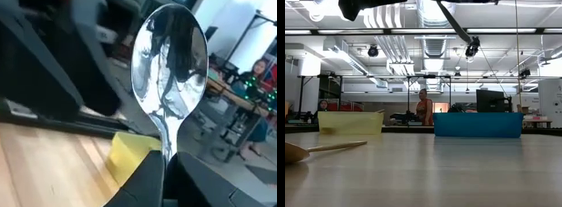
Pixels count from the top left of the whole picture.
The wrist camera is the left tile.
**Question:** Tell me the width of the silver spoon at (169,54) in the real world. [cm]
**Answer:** 2.8

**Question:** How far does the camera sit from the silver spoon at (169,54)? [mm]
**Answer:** 111

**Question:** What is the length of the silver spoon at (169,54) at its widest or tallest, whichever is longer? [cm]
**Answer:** 5.8

